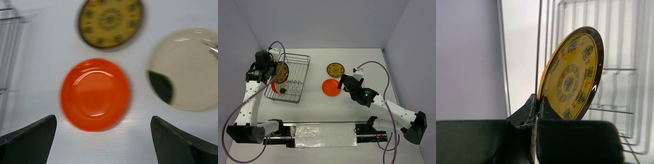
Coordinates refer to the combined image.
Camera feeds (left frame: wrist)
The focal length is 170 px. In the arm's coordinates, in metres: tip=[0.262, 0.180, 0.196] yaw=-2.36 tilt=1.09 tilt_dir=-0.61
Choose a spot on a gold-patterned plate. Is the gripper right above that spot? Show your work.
Gold-patterned plate: pixel (110, 17)
Spot straight below the gripper: (137, 125)
Offset right in the image ≈ -0.051 m
Offset up in the image ≈ 0.238 m
Image right, in the arm's axes = (cos(yaw), sin(yaw)) = (cos(-2.36), sin(-2.36)) = (-0.710, -0.704)
Image up, in the arm's axes = (-sin(yaw), cos(yaw)) = (0.704, -0.710)
Move = offset right × image right + offset up × image up = -0.051 × (-0.710, -0.704) + 0.238 × (0.704, -0.710) = (0.204, -0.133) m
New position = tip + move = (0.262, 0.180) + (0.204, -0.133) = (0.466, 0.047) m
Distance to move = √(0.204² + (-0.133)²) = 0.244 m
Lined up (within 0.02 m)? 0.244 ≥ 0.02, so no
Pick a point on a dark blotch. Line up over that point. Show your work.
Dark blotch: pixel (162, 87)
Spot straight below the gripper: (137, 125)
Offset right in the image ≈ 0.049 m
Offset up in the image ≈ 0.069 m
Image right, in the arm's axes = (cos(yaw), sin(yaw)) = (cos(-2.36), sin(-2.36)) = (-0.710, -0.704)
Image up, in the arm's axes = (-sin(yaw), cos(yaw)) = (0.704, -0.710)
Move = offset right × image right + offset up × image up = 0.049 × (-0.710, -0.704) + 0.069 × (0.704, -0.710) = (0.014, -0.083) m
New position = tip + move = (0.262, 0.180) + (0.014, -0.083) = (0.276, 0.097) m
Distance to move = √(0.014² + (-0.083)²) = 0.084 m
Lined up to begin with (within 0.02 m)? 0.084 ≥ 0.02, so no
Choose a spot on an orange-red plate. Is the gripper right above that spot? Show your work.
Orange-red plate: pixel (94, 94)
Spot straight below the gripper: (137, 125)
Offset right in the image ≈ -0.087 m
Offset up in the image ≈ 0.065 m
Image right, in the arm's axes = (cos(yaw), sin(yaw)) = (cos(-2.36), sin(-2.36)) = (-0.710, -0.704)
Image up, in the arm's axes = (-sin(yaw), cos(yaw)) = (0.704, -0.710)
Move = offset right × image right + offset up × image up = -0.087 × (-0.710, -0.704) + 0.065 × (0.704, -0.710) = (0.108, 0.015) m
New position = tip + move = (0.262, 0.180) + (0.108, 0.015) = (0.370, 0.195) m
Distance to move = √(0.108² + 0.015²) = 0.109 m
Lined up (within 0.02 m)? 0.109 ≥ 0.02, so no
